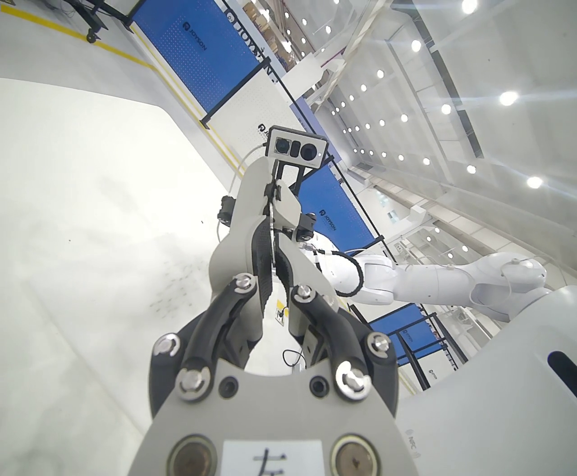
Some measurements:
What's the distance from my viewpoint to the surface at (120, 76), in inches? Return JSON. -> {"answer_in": 69.5}
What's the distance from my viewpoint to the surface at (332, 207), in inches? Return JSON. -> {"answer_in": 137.0}
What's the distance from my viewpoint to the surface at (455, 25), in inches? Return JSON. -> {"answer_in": 138.4}
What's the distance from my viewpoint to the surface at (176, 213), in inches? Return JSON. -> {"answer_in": 16.1}
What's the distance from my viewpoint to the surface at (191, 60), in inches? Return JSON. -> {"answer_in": 102.3}
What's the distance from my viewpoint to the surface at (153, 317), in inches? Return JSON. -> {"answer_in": 10.4}
